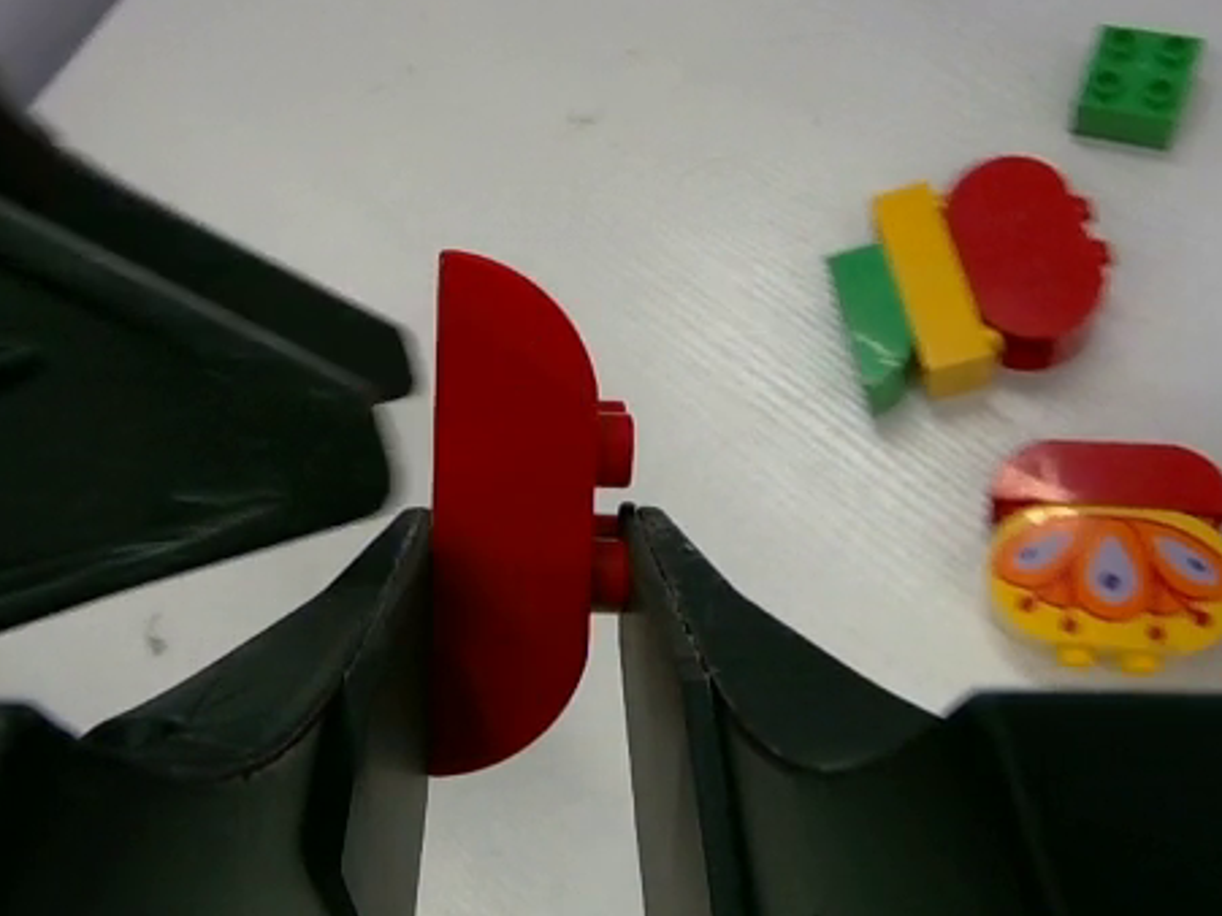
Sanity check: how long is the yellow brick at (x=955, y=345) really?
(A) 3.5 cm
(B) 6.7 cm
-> (B) 6.7 cm
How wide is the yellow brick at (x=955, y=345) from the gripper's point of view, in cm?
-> 1.9 cm
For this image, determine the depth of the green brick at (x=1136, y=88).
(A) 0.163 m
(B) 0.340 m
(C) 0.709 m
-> (B) 0.340 m
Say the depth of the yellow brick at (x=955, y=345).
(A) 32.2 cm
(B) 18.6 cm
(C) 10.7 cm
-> (A) 32.2 cm
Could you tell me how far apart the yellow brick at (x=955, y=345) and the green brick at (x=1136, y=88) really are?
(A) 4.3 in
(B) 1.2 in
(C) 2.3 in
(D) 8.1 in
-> (A) 4.3 in
